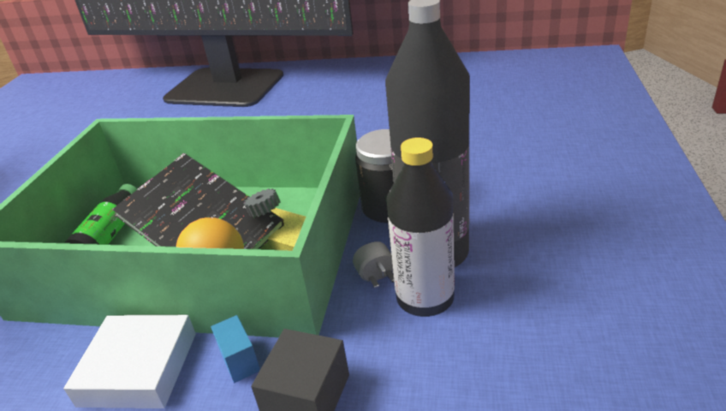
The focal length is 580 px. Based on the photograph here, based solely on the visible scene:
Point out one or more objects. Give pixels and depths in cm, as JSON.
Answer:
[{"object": "book", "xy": [189, 203], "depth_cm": 74.4}, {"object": "bottle", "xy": [433, 109], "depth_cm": 57.7}, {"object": "gear", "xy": [262, 202], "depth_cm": 70.7}, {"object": "box", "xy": [132, 362], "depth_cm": 59.4}]

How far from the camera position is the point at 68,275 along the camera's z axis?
640 millimetres

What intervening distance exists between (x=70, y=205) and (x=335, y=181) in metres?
0.394

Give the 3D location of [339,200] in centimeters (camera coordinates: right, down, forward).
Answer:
(-3.0, -0.6, 72.6)

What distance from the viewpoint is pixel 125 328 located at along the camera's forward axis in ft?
2.082

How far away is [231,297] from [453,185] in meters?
0.268

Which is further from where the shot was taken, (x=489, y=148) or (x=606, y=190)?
(x=489, y=148)

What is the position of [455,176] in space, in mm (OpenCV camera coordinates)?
(100, -31, 631)

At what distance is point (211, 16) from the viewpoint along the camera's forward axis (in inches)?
44.75

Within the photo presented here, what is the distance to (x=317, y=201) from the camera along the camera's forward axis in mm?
639

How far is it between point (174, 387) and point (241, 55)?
2.977 ft

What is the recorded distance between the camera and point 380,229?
0.783 meters

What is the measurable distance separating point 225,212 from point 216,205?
17 mm

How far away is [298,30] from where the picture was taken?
110.1 centimetres

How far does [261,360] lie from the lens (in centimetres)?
61.9

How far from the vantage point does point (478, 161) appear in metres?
0.896

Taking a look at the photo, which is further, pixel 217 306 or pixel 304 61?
pixel 304 61

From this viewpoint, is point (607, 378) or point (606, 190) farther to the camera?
point (606, 190)
